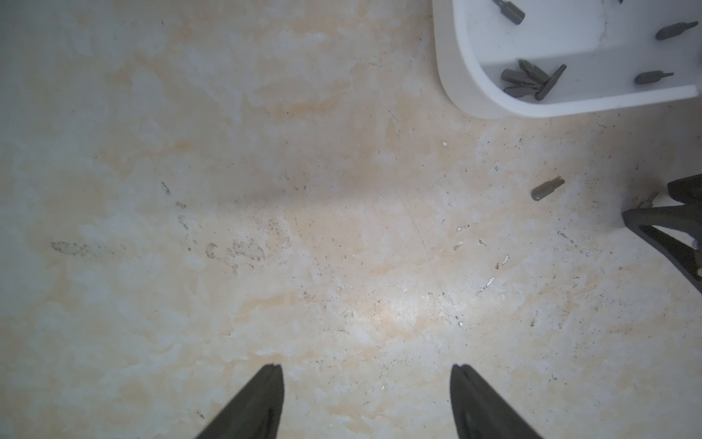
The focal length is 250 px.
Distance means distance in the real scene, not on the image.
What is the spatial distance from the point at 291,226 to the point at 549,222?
0.682 feet

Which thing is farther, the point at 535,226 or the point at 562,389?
the point at 562,389

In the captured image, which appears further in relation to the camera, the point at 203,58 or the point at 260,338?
the point at 260,338

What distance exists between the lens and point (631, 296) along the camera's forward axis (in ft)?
0.688

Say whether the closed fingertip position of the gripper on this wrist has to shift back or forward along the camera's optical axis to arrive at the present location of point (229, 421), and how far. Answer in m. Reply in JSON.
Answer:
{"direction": "back", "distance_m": 0.032}

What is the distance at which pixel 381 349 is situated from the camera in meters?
0.215

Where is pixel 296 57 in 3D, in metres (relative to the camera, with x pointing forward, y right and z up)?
(0.176, -0.042, 0.113)

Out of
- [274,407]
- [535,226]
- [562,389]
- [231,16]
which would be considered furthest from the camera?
[562,389]

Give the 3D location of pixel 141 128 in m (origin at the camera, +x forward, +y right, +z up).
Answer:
(0.182, -0.160, 0.068)

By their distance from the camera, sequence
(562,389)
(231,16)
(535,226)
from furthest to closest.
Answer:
(562,389) > (535,226) > (231,16)

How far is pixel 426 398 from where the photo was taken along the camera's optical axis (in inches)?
8.79

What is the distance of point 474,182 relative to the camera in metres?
0.192

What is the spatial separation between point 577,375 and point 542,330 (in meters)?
0.058

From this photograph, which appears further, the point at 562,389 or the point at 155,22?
the point at 562,389

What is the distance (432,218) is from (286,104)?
138 millimetres

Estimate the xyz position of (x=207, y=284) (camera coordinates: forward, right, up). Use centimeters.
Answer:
(20.3, -12.3, -4.5)

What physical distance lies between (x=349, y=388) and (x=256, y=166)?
0.195 meters

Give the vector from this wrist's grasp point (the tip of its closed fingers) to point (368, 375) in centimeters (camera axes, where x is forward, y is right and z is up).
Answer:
(12.4, 1.1, -7.4)

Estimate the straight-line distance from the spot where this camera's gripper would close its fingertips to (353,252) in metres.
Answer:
0.110

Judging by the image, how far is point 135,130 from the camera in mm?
183

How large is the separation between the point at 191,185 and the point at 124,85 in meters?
0.078

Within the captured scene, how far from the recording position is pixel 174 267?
0.659ft

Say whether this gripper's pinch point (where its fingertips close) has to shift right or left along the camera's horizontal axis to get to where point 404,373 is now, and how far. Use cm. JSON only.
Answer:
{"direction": "right", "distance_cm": 4.3}

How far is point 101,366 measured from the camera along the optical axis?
215 millimetres

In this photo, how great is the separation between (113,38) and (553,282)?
0.377 meters

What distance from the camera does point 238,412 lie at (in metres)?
0.067

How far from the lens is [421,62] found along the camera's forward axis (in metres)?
0.176
